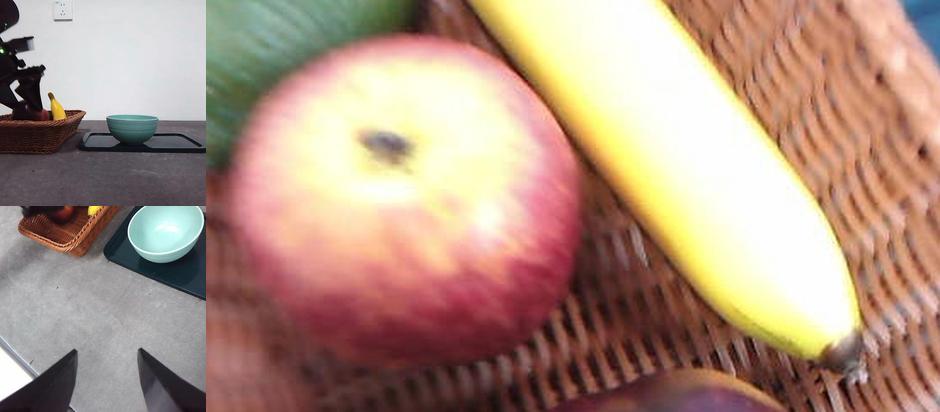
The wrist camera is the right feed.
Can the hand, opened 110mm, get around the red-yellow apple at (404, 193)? yep
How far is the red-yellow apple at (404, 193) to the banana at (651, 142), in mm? 62mm
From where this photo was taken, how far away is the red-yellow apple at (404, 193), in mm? 144mm
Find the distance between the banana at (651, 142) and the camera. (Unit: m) 0.182m
